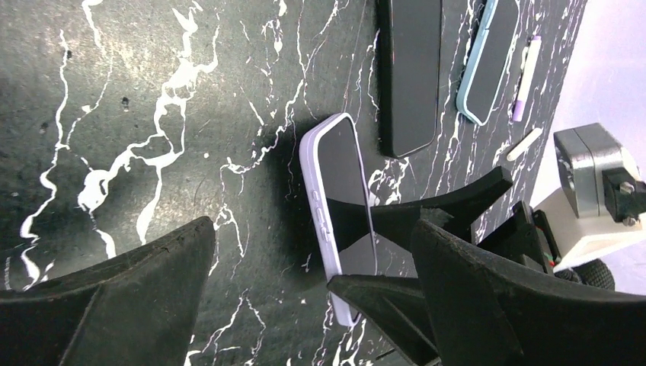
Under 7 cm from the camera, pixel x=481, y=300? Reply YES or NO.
NO

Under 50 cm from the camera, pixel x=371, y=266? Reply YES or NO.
YES

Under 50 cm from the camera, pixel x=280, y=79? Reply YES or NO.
YES

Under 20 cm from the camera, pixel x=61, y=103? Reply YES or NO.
YES

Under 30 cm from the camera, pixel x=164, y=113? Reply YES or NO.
YES

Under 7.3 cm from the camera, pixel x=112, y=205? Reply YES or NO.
NO

